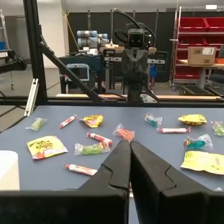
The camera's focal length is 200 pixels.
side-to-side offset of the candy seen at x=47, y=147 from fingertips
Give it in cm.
left by 15.9
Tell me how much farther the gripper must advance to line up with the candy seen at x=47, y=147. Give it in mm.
306
